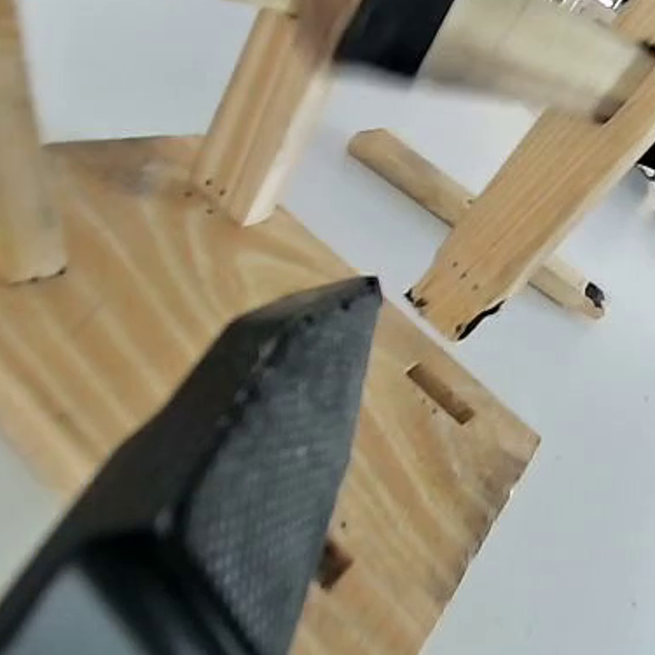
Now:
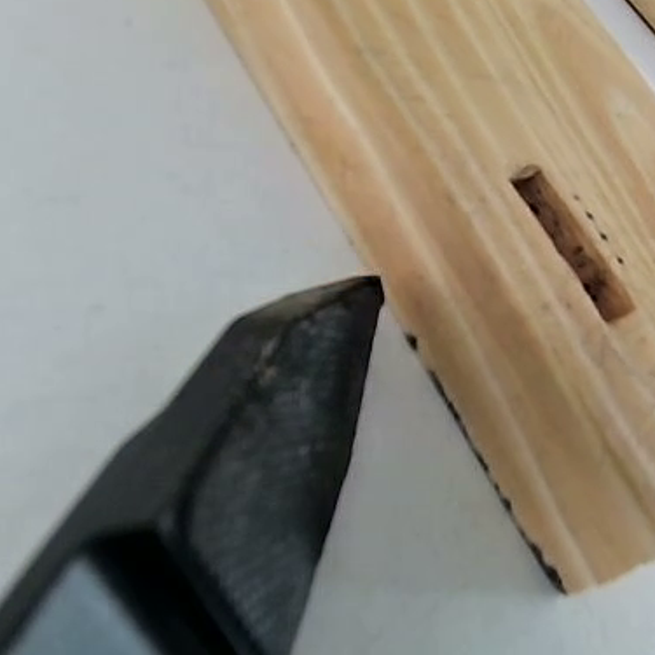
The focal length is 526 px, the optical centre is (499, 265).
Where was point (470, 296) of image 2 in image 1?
out of view
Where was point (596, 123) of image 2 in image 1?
hidden
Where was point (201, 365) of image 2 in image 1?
on the gripper
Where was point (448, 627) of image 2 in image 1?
out of view
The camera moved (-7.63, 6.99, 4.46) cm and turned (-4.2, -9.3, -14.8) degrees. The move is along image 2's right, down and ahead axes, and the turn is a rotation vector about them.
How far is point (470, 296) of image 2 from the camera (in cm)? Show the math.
In image 1: out of view, so can't triangulate
Estimated depth ≈ 10.9 cm
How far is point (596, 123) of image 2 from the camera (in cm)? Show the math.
In image 1: hidden, so can't triangulate
Estimated depth ≈ 19.6 cm
